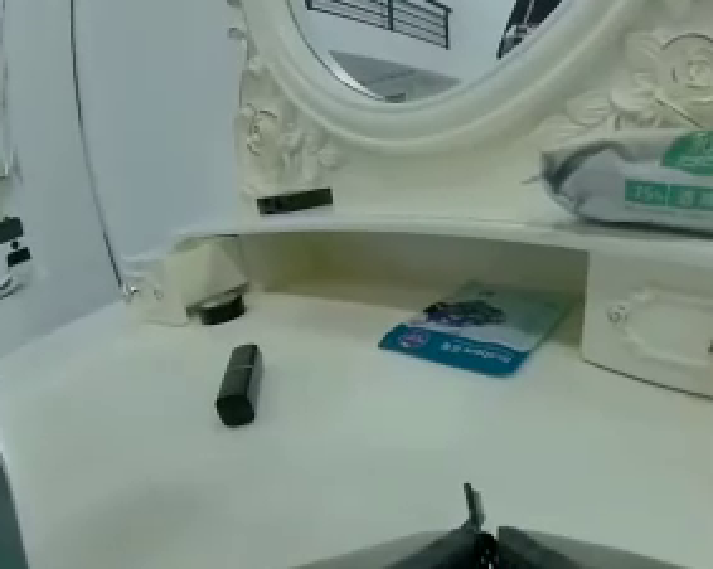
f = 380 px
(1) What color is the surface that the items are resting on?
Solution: White or cream
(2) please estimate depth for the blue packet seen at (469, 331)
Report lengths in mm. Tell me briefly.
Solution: 278 millimetres, roughly.
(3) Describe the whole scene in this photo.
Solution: A cream dressing table with carved floral decoration and a framed mirror stands by a pale wall. A small black stick-shaped item and a blue flat packet lie on the tabletop, while a dark bar-shaped item and a white and green soft package sit on the ledge above. The dark tips of a gripper show at the bottom edge.
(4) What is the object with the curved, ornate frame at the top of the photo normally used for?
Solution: Looking at one's reflection
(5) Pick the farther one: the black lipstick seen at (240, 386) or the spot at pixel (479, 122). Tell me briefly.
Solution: I'd go with the spot at pixel (479, 122).
